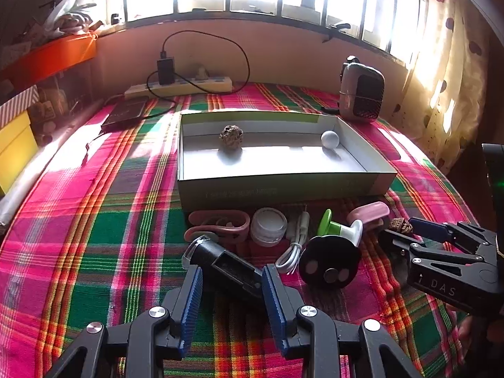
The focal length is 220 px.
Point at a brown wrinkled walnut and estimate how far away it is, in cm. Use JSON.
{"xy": [232, 135], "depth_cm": 23.7}
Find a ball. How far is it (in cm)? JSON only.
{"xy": [331, 140], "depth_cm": 26.4}
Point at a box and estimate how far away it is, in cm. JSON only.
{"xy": [282, 164], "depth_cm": 24.3}
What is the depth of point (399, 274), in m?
0.146
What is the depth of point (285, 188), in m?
0.182
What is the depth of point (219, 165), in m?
0.234
